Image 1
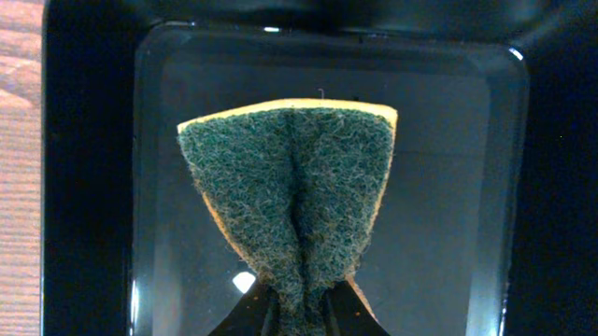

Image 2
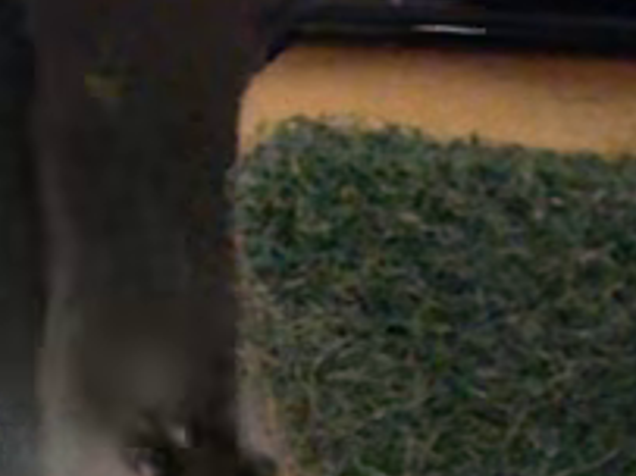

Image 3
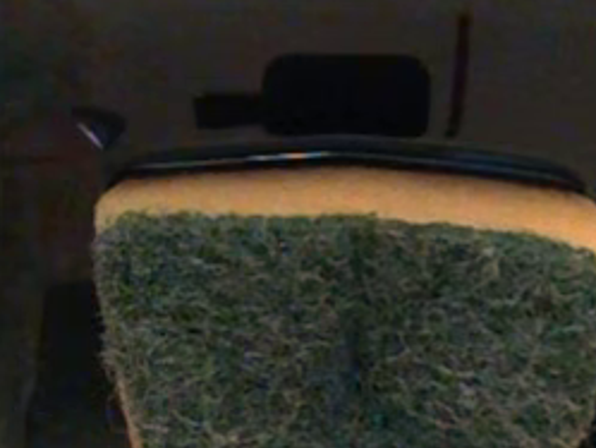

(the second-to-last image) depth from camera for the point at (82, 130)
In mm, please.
Roughly 94 mm
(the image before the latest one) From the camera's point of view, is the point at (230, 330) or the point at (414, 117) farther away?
The point at (230, 330)
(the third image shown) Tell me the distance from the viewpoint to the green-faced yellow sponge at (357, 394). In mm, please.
Roughly 82 mm
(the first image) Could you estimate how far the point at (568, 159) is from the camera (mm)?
Roughly 115 mm
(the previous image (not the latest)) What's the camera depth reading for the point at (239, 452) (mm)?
Roughly 98 mm
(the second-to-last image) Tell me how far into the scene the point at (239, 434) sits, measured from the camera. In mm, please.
Roughly 98 mm
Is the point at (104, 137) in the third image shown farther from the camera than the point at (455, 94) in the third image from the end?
No
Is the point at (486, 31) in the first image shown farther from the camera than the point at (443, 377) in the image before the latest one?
Yes
